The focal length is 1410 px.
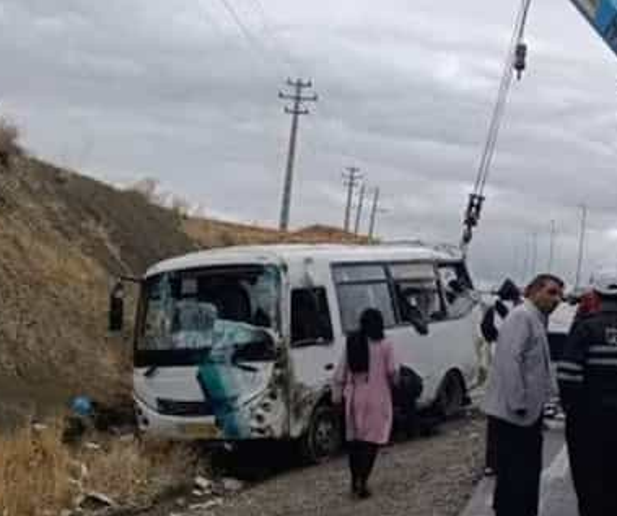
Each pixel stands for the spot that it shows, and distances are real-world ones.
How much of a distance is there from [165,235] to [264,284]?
17284mm

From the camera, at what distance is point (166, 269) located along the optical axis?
1621 cm

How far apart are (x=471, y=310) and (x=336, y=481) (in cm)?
643

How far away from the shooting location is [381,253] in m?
17.6

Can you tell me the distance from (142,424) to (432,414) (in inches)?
156

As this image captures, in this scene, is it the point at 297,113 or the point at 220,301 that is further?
the point at 297,113

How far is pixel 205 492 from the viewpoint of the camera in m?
15.1

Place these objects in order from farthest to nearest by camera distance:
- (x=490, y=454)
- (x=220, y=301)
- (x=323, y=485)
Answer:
(x=220, y=301)
(x=323, y=485)
(x=490, y=454)

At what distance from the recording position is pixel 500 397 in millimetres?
9136

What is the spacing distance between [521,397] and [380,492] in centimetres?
337

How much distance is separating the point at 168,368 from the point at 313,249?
2197mm

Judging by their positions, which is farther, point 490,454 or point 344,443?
point 344,443

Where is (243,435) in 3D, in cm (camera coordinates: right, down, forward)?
(-71, 194, 1544)

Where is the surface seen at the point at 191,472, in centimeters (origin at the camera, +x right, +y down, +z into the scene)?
(-131, 241, 1585)

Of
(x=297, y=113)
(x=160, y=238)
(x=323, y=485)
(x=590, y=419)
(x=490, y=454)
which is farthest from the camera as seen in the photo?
(x=297, y=113)

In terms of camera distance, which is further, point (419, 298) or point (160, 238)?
point (160, 238)

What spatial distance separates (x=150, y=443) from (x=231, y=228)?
2897 centimetres

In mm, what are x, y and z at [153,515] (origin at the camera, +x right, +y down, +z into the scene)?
(-1495, 2489, 13707)

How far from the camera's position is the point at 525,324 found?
29.8 feet

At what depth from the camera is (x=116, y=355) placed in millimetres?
23752

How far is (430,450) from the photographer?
15291 mm

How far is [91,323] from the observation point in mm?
24100

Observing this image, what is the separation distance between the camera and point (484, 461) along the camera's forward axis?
1319 cm
